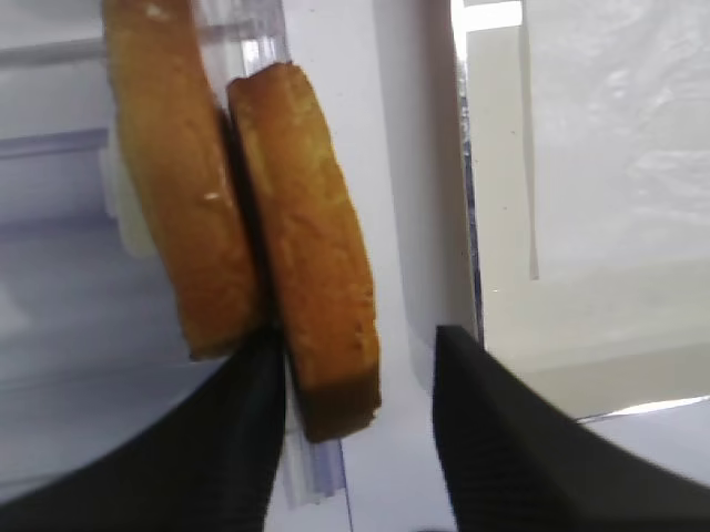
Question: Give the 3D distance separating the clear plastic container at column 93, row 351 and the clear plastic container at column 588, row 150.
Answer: Around 8.0 inches

